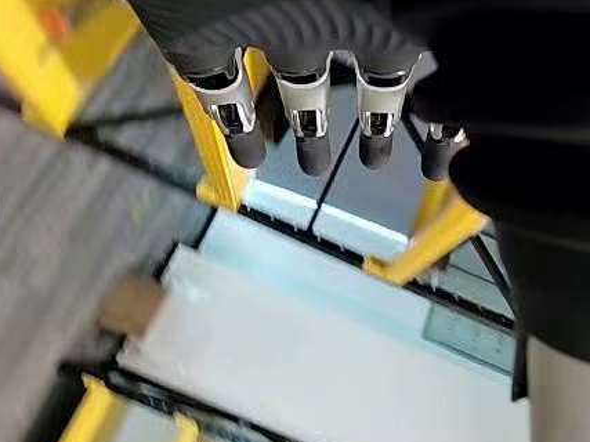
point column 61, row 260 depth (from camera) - 117.5 cm
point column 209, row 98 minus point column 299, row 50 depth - 4.9 cm
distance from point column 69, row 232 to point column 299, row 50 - 122.8 cm
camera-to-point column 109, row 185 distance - 128.7 cm
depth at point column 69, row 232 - 117.7 cm
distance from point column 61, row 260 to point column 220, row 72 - 120.4 cm
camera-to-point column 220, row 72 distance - 12.7 cm
